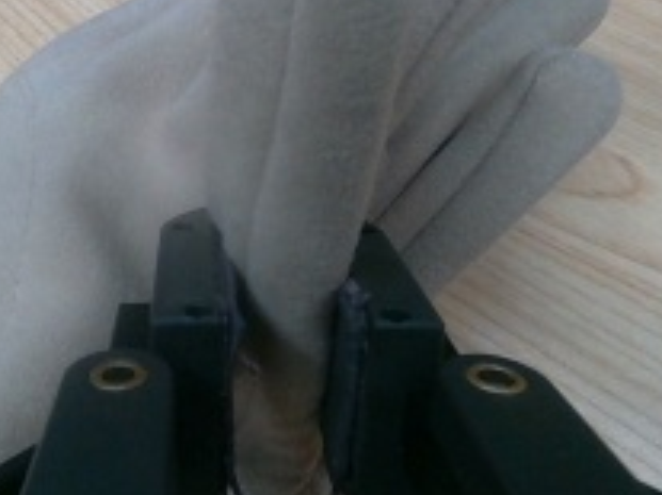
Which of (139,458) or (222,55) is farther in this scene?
(222,55)

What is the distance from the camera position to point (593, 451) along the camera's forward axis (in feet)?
0.213

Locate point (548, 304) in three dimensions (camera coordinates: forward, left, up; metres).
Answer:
(0.131, -0.037, -0.010)

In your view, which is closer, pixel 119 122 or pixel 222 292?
pixel 222 292

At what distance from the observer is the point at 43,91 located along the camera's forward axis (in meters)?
0.126

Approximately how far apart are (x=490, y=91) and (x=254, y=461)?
62 millimetres

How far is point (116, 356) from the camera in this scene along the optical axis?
6.9 centimetres

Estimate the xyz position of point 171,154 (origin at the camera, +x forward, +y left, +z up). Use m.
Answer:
(0.121, 0.028, 0.017)

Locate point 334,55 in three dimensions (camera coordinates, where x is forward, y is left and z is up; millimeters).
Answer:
(71, 0, 19)

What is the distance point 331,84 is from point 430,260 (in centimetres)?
4.5

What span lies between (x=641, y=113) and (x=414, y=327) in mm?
100

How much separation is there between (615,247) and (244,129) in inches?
3.28

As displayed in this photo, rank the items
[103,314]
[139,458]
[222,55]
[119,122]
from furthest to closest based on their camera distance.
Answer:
[119,122] → [103,314] → [222,55] → [139,458]

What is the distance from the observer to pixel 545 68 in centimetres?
10.7

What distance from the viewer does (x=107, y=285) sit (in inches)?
4.09

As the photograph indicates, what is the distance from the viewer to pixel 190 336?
74mm

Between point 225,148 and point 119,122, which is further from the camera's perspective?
point 119,122

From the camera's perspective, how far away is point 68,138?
11.8cm

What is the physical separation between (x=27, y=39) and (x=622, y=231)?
13.1 centimetres

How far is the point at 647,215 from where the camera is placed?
0.142 meters

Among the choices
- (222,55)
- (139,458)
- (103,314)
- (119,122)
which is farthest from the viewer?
(119,122)

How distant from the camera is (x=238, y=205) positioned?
88 millimetres

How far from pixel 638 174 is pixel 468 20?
0.061m
